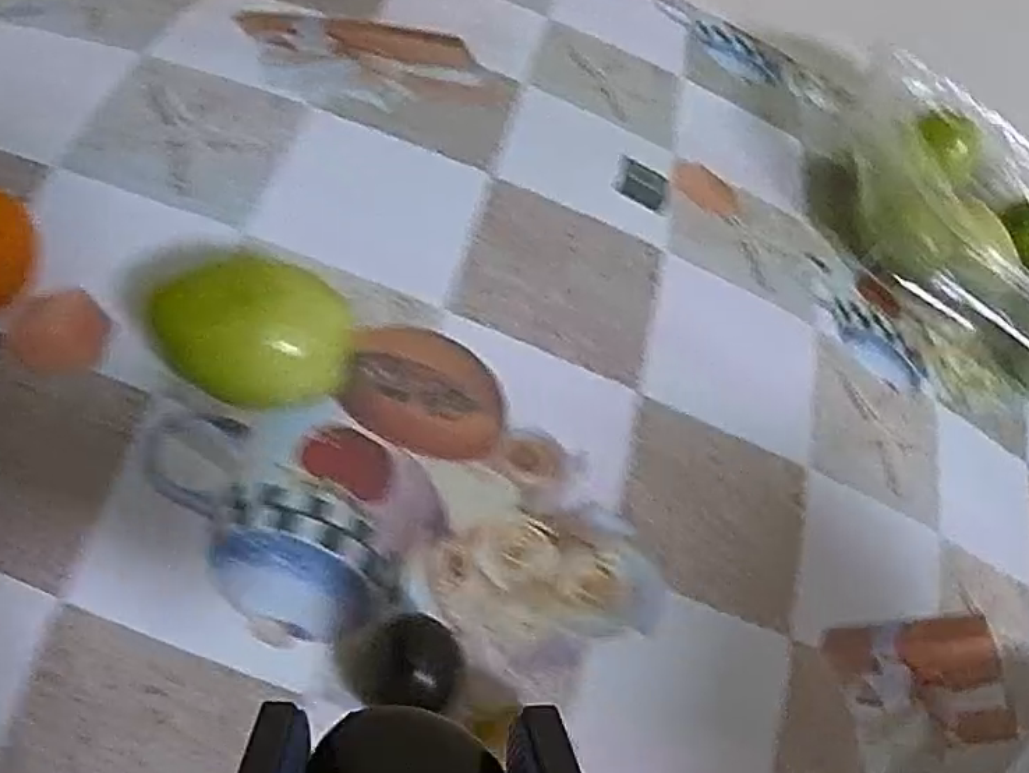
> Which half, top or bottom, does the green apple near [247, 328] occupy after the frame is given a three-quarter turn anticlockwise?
top
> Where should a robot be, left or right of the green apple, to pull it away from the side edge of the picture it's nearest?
right
